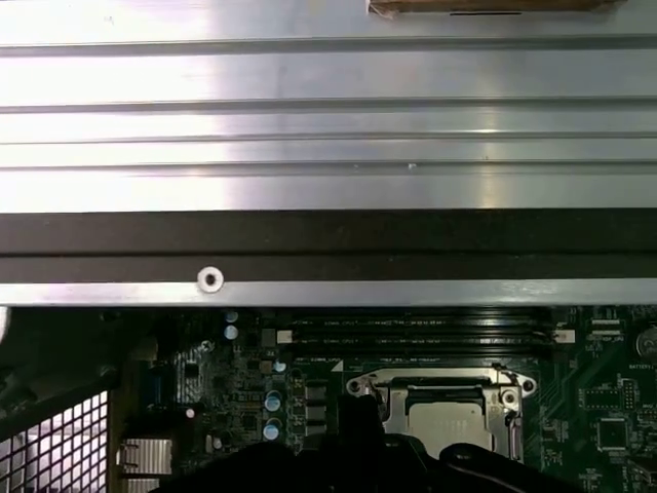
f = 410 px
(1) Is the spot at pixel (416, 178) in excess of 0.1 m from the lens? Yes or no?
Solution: Yes
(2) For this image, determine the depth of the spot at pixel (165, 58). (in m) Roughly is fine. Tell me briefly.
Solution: From the viewpoint of this photo, the spot at pixel (165, 58) is 0.26 m away.
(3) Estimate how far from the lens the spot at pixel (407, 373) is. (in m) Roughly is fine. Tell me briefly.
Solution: The camera is separated from the spot at pixel (407, 373) by 0.22 m.
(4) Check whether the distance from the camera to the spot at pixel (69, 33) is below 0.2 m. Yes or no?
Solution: No
